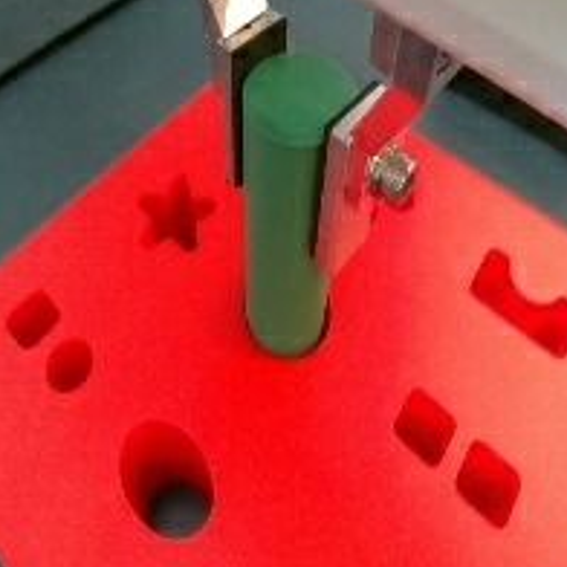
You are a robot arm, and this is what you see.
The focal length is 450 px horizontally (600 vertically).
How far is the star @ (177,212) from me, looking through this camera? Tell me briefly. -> Around 0.226 meters.
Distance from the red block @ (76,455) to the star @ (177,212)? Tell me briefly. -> roughly 0.104 meters
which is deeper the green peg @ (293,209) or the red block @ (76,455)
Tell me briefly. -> the red block
